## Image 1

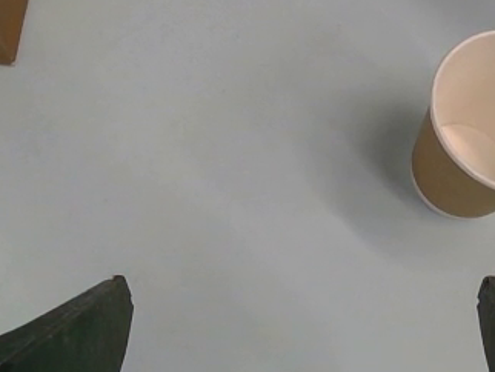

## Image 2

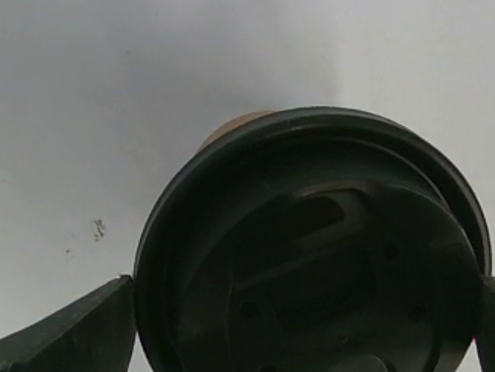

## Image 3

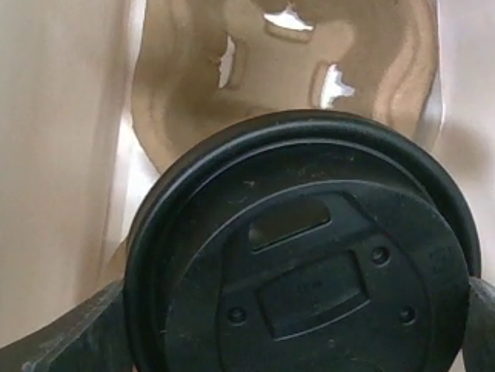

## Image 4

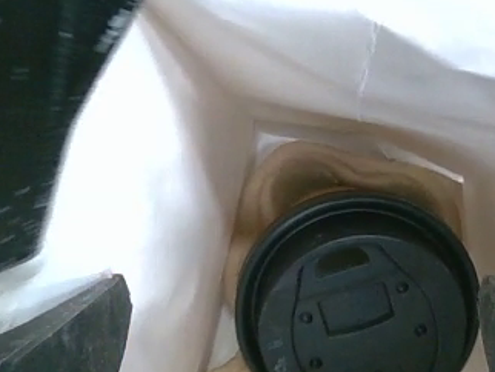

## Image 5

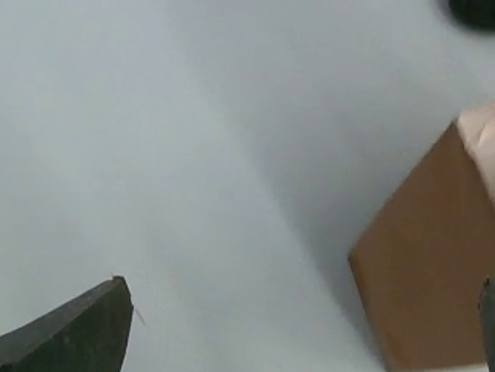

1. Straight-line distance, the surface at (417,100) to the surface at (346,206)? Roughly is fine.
132 millimetres.
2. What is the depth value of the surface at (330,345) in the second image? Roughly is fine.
132 millimetres.
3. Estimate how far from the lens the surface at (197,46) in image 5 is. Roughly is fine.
579 millimetres.
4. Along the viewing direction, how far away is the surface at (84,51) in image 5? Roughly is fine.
572 millimetres.
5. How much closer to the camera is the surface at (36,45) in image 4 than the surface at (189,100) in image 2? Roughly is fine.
130 millimetres.
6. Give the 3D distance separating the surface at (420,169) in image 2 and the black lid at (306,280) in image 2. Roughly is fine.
40 millimetres.
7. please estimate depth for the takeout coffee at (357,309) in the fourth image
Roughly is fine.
203 millimetres.
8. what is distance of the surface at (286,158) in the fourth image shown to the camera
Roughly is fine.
283 millimetres.
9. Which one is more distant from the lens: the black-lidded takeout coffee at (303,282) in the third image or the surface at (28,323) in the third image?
The surface at (28,323) in the third image.
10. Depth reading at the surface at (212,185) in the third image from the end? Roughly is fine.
136 millimetres.
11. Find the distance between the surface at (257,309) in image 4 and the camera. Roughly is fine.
212 millimetres.
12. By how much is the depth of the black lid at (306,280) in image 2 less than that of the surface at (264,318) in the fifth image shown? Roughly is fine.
363 millimetres.
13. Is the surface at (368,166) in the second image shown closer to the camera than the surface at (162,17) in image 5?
Yes.
